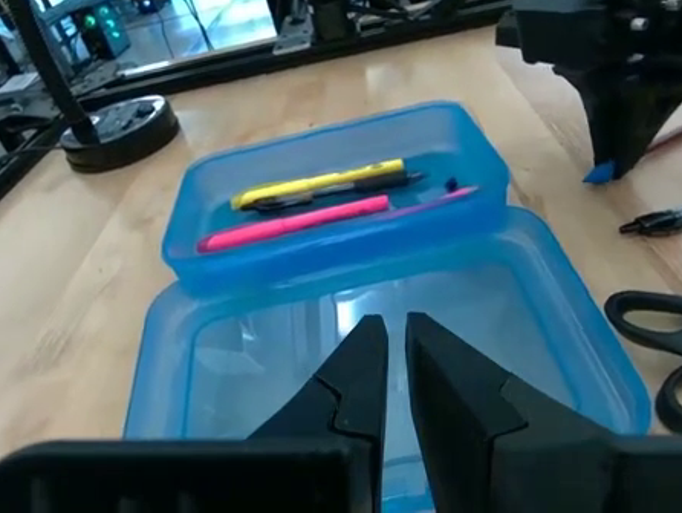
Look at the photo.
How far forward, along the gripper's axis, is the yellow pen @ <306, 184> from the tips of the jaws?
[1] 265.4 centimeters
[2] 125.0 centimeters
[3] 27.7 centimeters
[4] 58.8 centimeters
3
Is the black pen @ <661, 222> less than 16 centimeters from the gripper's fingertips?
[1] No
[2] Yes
1
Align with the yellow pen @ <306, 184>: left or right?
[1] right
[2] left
2
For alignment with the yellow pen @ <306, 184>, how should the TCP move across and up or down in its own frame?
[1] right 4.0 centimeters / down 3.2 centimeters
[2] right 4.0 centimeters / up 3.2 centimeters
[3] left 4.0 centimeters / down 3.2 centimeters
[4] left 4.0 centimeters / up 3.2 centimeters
3
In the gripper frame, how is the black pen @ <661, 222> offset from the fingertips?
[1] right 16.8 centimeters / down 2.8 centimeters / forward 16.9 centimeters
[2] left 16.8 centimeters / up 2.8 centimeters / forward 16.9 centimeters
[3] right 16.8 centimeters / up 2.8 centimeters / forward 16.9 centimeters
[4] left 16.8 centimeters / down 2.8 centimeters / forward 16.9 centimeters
1
